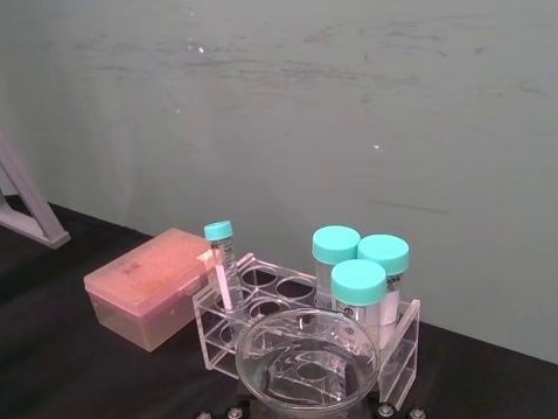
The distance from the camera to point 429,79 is sixty centimetres.
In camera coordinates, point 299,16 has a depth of sixty-seven centimetres.
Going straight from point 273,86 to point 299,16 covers twelve centimetres.
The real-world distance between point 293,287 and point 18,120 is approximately one hundred ten centimetres.
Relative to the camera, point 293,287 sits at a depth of forty-nine centimetres.
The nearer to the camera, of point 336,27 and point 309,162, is point 336,27.
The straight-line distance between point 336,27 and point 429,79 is fifteen centimetres.
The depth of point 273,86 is seventy-four centimetres.
